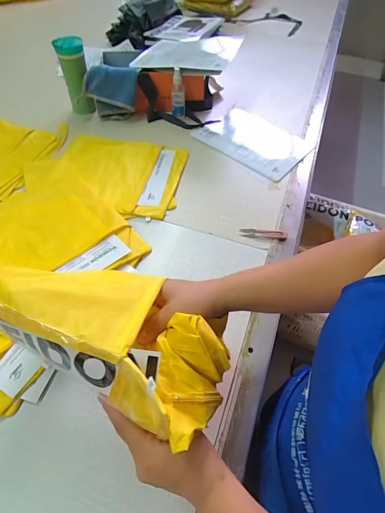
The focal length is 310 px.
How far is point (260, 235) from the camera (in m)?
0.695
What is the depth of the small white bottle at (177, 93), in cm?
91.2
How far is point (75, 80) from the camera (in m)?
0.850
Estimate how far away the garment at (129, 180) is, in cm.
79.5
